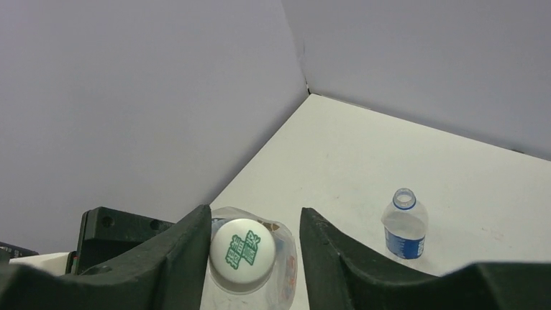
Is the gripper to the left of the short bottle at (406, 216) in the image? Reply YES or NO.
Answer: YES
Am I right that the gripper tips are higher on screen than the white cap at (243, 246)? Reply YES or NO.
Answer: YES.
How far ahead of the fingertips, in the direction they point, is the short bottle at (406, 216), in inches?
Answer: 6.3 in more.
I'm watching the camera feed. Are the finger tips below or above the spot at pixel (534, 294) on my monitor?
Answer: In the photo, the finger tips are above the spot at pixel (534, 294).
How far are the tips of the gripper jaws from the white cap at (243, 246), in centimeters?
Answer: It measures 1.9 cm.
